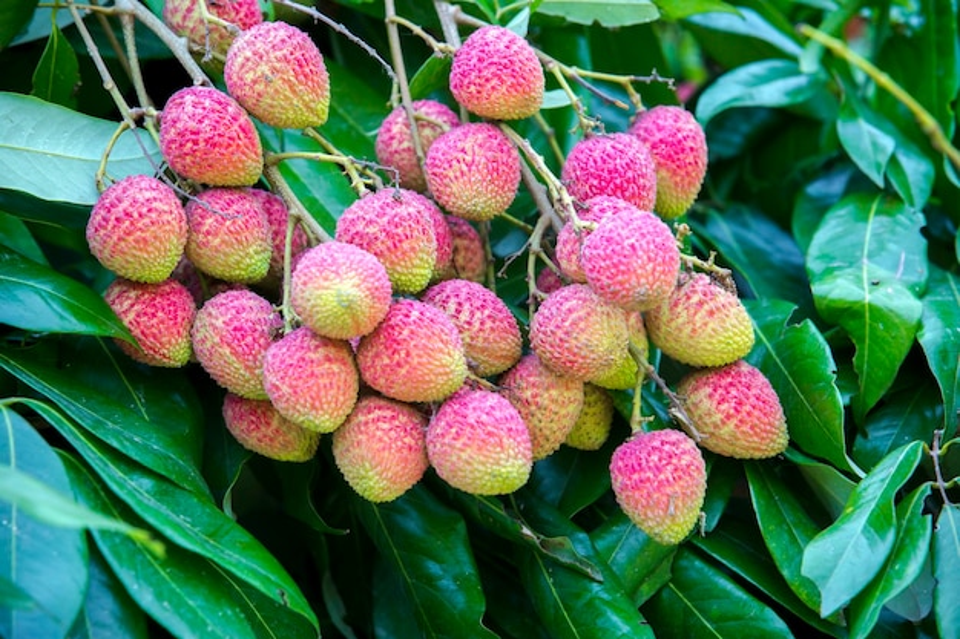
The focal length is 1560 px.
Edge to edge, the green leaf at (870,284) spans 0.04 meters.
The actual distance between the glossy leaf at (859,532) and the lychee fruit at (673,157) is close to 0.14 meters.
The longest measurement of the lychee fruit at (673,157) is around 0.04 meters.
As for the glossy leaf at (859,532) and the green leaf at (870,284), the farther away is the green leaf.
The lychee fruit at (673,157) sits 0.52 meters from the camera.
